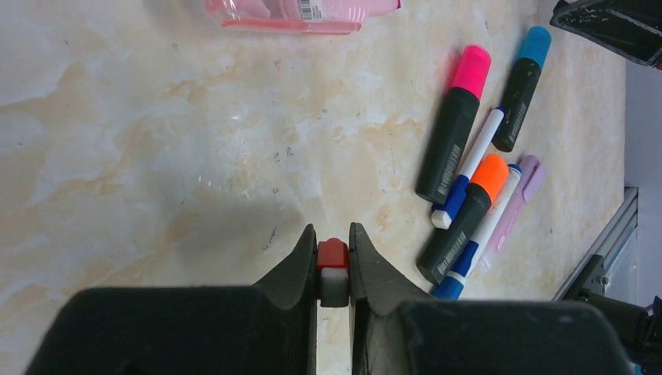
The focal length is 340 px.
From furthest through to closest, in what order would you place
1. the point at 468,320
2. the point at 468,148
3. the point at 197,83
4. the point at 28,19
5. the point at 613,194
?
the point at 613,194 → the point at 468,148 → the point at 197,83 → the point at 28,19 → the point at 468,320

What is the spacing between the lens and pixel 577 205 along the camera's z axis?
409 millimetres

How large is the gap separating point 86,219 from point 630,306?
502mm

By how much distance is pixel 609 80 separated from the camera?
442mm

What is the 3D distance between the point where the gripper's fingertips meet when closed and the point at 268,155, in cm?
4.5

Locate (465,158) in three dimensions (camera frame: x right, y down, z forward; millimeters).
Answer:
(95, -21, 247)

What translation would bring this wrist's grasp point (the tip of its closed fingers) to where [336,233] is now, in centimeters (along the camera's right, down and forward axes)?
(0.0, 0.5, 3.1)

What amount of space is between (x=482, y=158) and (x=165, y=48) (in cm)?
22.5

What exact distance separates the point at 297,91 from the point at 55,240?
10.7cm

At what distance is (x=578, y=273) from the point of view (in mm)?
431

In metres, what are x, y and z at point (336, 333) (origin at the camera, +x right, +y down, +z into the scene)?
(0.000, 0.080, 0.186)

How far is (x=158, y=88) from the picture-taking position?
12.2cm

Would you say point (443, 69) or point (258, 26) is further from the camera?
point (443, 69)

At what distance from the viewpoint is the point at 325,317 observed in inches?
7.11

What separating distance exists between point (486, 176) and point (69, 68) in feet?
0.79

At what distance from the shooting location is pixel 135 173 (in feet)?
0.39

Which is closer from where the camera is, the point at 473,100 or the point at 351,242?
the point at 351,242

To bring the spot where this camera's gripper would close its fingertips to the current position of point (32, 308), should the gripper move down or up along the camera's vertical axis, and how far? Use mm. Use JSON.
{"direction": "down", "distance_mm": 19}

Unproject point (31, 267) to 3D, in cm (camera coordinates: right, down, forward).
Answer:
(-9.6, 2.5, 10.5)

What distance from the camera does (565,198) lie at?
0.38 m

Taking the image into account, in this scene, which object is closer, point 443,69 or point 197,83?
point 197,83

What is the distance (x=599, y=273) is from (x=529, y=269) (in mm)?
204

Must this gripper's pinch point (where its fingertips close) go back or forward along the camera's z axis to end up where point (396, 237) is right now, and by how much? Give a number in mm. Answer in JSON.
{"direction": "forward", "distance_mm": 60}

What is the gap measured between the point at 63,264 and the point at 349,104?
136mm

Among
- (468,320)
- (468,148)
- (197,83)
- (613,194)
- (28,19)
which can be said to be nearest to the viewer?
(468,320)

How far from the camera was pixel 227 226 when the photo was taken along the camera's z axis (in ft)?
0.47

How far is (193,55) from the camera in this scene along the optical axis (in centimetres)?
12.8
